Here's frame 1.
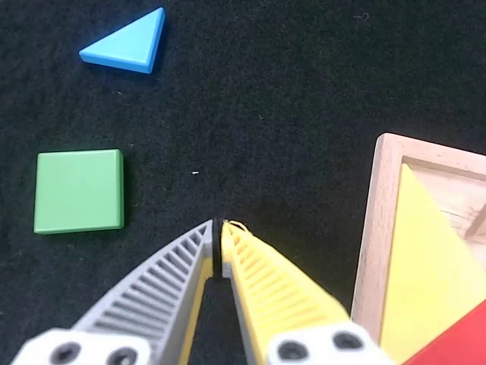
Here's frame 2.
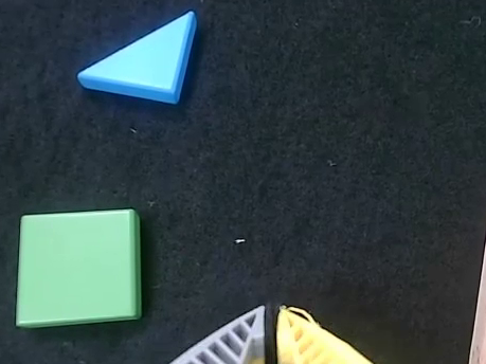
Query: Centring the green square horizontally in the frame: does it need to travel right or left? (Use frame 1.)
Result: right
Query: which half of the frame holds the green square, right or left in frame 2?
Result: left
